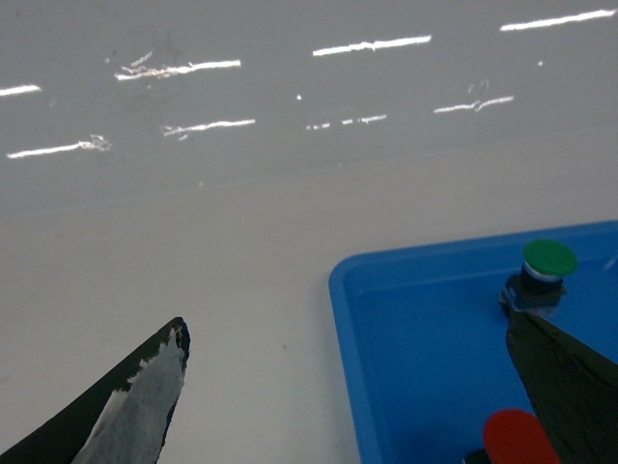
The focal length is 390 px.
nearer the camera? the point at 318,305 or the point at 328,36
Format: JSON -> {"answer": "point at 318,305"}
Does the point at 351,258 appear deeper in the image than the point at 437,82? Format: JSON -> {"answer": false}
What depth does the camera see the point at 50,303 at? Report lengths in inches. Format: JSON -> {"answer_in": 16.3}
